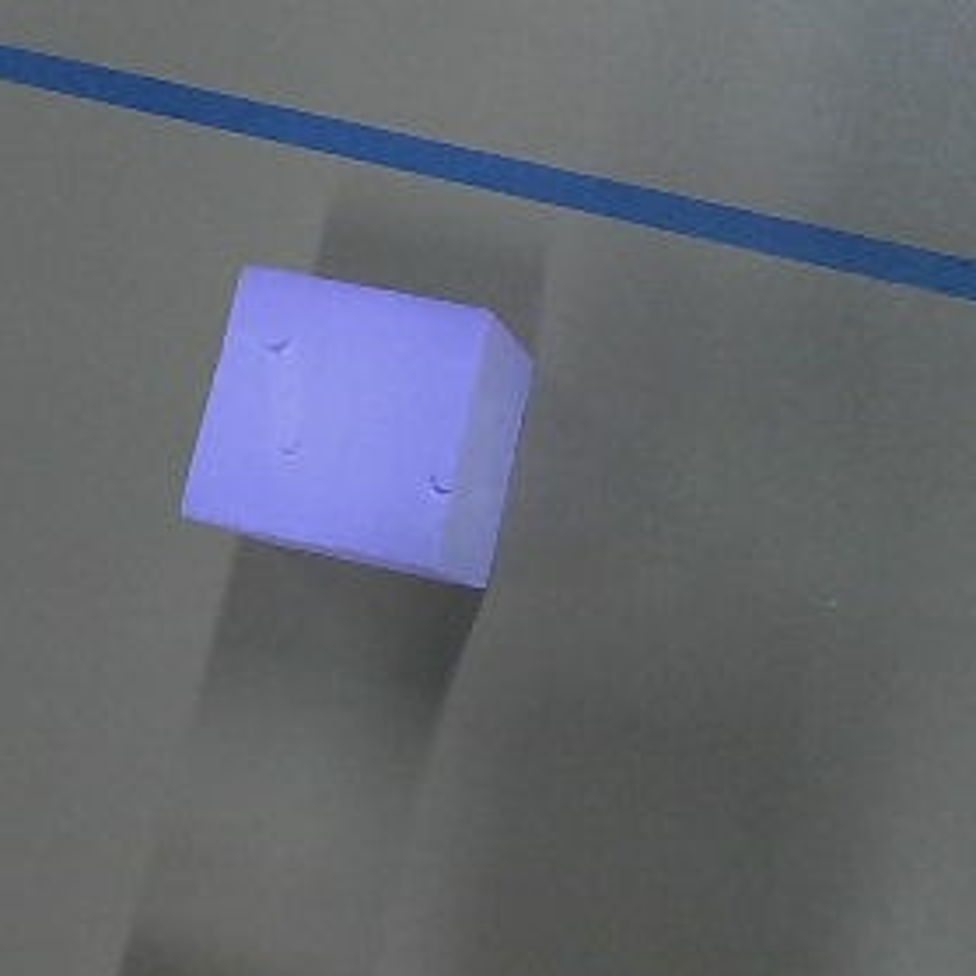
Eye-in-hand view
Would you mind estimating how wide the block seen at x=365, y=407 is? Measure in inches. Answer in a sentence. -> A gripper closing on the block seen at x=365, y=407 needs an opening of about 3.0in.
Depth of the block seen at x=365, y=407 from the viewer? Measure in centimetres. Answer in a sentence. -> The block seen at x=365, y=407 appears at a camera distance of 36.3cm.
